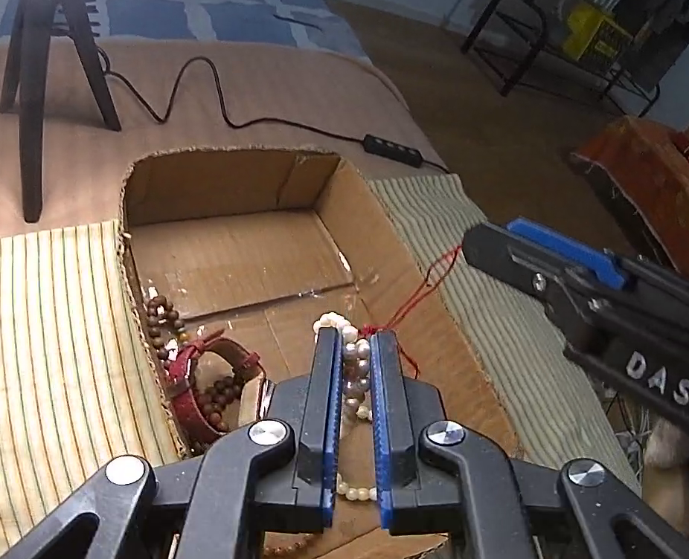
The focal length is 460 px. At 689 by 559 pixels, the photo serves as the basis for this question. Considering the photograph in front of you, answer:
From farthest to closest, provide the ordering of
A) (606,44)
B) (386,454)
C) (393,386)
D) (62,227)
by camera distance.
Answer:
1. (606,44)
2. (62,227)
3. (393,386)
4. (386,454)

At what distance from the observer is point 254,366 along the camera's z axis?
0.249 metres

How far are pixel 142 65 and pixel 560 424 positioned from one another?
0.521 m

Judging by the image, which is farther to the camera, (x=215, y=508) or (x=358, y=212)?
(x=358, y=212)

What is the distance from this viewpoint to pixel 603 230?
1.358 m

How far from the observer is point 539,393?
36.4 centimetres

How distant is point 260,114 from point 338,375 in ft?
1.230

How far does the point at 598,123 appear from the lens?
6.849ft

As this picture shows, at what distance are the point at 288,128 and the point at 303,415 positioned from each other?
383 millimetres

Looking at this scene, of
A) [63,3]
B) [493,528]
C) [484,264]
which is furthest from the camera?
[63,3]

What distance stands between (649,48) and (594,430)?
92.60 inches

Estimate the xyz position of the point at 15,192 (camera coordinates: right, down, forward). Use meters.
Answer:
(-0.241, -0.056, 0.269)

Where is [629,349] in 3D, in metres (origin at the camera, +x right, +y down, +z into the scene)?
(0.069, 0.019, 0.095)

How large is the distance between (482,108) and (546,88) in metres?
0.767

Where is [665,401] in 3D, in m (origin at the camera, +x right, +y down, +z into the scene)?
(0.079, 0.033, 0.091)

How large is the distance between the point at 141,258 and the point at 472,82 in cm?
163.1

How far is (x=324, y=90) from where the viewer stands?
49.9 cm

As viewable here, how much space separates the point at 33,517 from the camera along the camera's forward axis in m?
0.172

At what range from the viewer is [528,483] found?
0.244ft

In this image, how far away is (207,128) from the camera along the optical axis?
0.385 m

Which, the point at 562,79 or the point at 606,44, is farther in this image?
the point at 562,79

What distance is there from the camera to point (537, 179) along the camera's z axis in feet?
4.415

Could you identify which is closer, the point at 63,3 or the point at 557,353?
the point at 63,3
